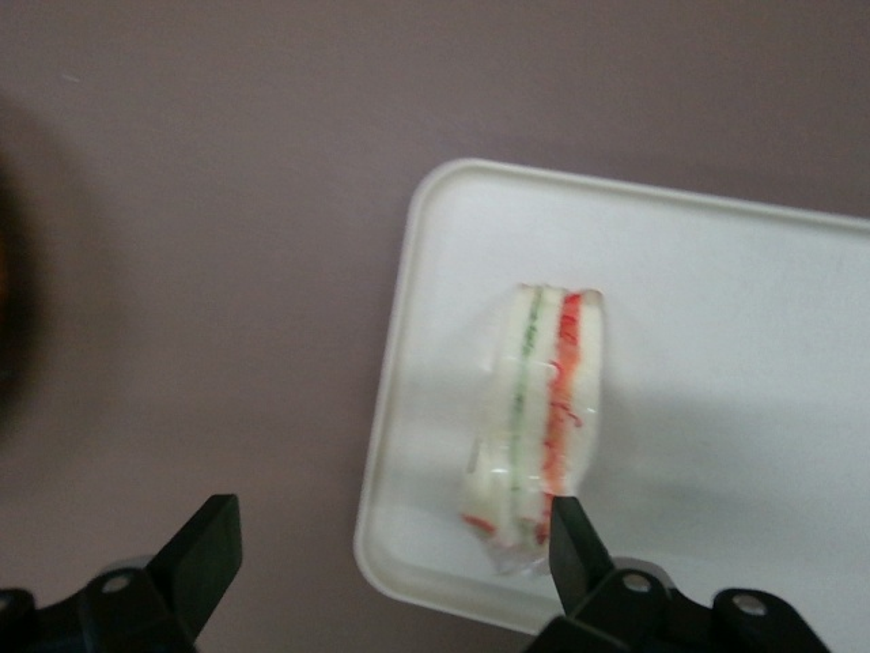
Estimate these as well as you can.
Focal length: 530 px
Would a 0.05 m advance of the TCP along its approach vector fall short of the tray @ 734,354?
Yes

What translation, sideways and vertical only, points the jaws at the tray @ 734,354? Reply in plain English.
In the plane at right angles to the fingers, the tool must move to align with the tray @ 734,354 by 0.174 m right and 0.020 m up.

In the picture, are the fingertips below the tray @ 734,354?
Yes.

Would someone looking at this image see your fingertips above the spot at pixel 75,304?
No.

